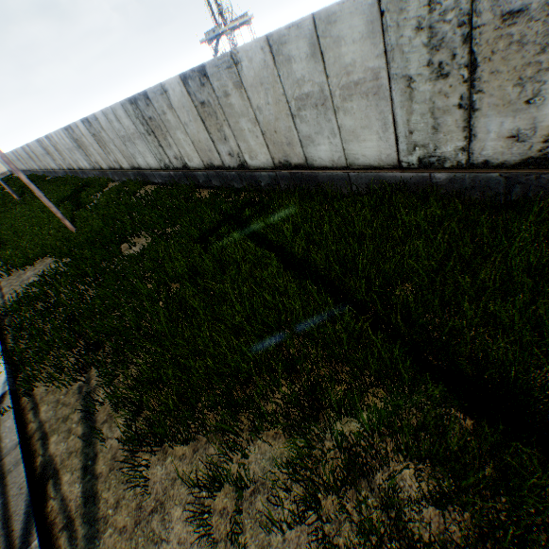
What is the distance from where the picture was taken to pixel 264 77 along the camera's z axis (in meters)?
6.74

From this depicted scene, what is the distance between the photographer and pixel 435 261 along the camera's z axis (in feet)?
15.8

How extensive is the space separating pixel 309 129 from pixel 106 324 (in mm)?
6452

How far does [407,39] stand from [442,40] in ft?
1.69

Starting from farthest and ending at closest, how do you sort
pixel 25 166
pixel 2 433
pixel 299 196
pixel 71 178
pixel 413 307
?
pixel 25 166
pixel 71 178
pixel 299 196
pixel 2 433
pixel 413 307

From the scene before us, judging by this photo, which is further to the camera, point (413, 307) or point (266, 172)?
point (266, 172)

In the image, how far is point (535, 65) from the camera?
3.89 m

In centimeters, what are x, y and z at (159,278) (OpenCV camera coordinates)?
(-294, 8, 774)

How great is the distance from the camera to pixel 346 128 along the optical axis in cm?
629

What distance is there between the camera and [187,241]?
856 centimetres

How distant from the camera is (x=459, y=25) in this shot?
408 cm

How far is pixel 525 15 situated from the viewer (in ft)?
12.0

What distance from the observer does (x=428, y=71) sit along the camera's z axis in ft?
15.3

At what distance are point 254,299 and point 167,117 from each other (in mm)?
8510

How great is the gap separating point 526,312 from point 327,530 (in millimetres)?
3336

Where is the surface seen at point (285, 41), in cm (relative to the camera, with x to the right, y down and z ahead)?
(22, -457, 582)

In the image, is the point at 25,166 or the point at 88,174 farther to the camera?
the point at 25,166

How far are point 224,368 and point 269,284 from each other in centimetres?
175

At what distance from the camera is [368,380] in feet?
13.5

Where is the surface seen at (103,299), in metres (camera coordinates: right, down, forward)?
(-4.67, 0.66, 8.30)

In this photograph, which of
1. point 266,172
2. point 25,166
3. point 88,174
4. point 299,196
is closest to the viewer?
point 299,196

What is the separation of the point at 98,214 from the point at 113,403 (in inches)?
464

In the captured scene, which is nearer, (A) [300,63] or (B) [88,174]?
(A) [300,63]
